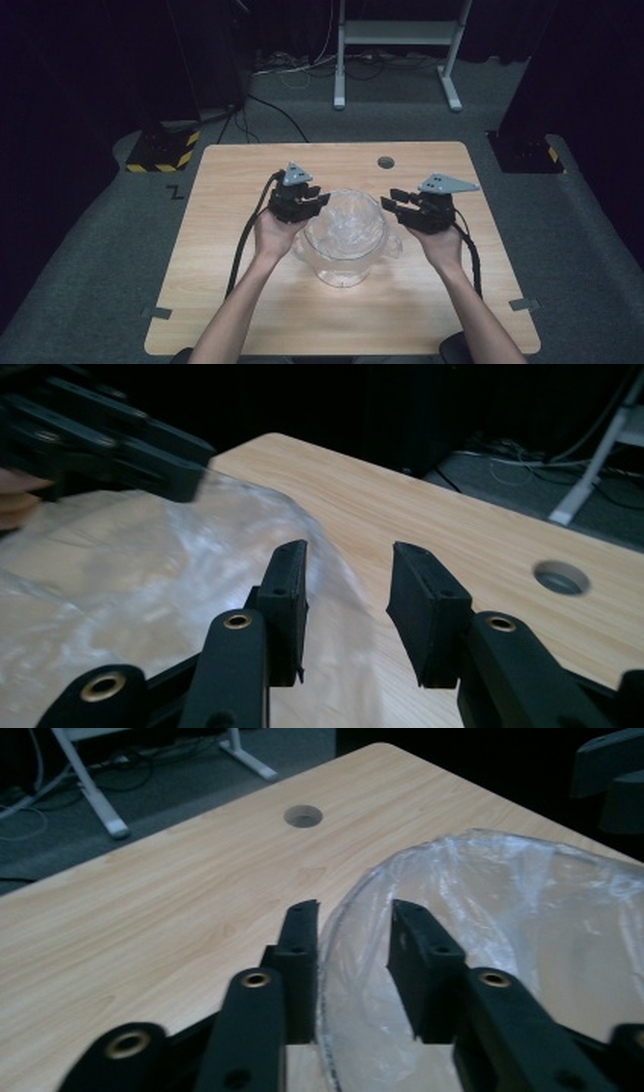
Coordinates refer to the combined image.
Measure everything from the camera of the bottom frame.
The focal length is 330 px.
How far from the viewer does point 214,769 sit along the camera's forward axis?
1.75 metres

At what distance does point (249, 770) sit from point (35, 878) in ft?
3.51

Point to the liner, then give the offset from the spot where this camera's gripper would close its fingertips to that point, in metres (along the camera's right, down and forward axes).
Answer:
[532,916], offset (0.095, -0.004, 0.049)

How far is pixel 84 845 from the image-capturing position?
133.4 centimetres

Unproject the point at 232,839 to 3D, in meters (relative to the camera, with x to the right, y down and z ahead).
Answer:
(-0.108, -0.085, 0.391)

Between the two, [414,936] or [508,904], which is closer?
[414,936]

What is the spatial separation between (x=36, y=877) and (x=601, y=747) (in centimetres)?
160.2

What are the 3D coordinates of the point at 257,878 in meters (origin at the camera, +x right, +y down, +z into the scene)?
(-0.069, -0.034, 0.352)

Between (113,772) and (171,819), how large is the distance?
56.0cm

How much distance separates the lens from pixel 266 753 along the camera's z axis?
190.0 centimetres

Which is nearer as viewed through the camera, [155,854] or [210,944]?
[210,944]

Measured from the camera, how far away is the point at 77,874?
13.65 inches

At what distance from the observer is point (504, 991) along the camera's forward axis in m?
0.06

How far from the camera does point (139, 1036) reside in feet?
0.19

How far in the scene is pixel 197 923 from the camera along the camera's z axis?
312mm

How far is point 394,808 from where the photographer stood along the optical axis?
1.461 feet

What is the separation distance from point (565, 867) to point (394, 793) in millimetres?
352

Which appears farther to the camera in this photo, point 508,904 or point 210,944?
point 210,944
